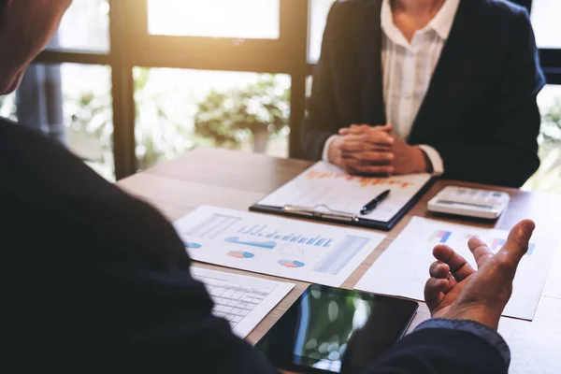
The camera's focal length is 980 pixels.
From where the picture was taken, the dark suit sleeve at pixel (507,122) is about 198 centimeters away.
In camera coordinates, the clipboard at pixel (352,188) has a depth of 177 centimeters.
The actual distance between the paper on clipboard at pixel (346,192) and the point at (398,40) is close to 48 centimeters.
